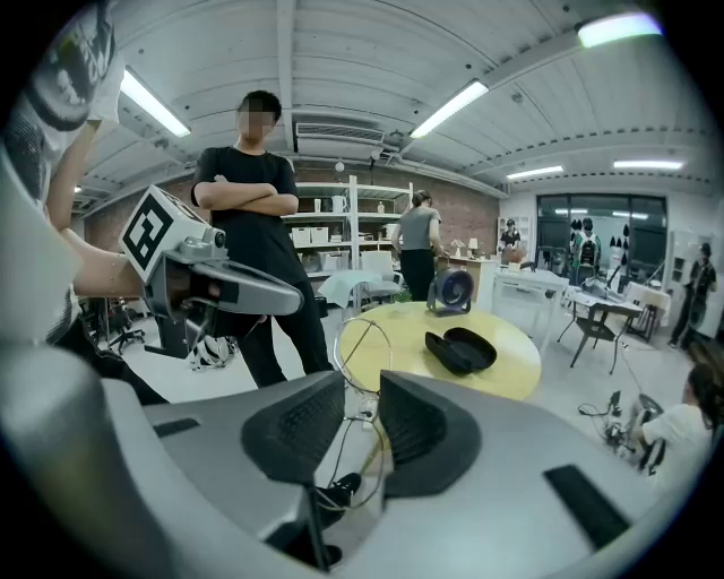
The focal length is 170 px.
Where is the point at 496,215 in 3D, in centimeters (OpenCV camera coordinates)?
(401.6, -209.0, 409.2)

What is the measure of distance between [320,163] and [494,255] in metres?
5.217

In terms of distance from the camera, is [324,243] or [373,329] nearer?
[373,329]

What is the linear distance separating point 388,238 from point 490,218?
3.763 meters

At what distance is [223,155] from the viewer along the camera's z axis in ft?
1.614

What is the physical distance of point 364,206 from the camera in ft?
9.754

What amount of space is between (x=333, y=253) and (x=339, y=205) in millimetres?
734

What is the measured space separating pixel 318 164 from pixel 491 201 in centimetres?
476.3

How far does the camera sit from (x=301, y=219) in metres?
2.544

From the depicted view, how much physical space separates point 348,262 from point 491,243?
175.36 inches

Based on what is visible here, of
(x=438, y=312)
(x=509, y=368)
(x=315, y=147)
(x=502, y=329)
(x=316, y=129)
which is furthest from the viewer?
(x=315, y=147)

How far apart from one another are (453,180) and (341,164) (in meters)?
2.700

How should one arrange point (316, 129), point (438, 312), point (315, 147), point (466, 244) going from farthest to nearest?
point (466, 244) > point (315, 147) > point (316, 129) > point (438, 312)

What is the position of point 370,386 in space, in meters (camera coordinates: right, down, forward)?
(0.018, 0.199, 0.306)

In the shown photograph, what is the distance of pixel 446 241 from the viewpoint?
374.5 centimetres

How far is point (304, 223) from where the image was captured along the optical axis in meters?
2.712

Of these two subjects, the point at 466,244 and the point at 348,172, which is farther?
the point at 466,244

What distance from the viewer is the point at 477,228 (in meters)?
3.984

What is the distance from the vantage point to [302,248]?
2.587 metres

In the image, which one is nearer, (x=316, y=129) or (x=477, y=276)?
(x=316, y=129)

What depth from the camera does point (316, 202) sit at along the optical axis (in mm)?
2178

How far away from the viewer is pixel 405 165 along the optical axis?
2821 mm

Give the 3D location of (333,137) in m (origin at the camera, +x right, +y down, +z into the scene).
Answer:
(-0.406, -2.131, 1.977)
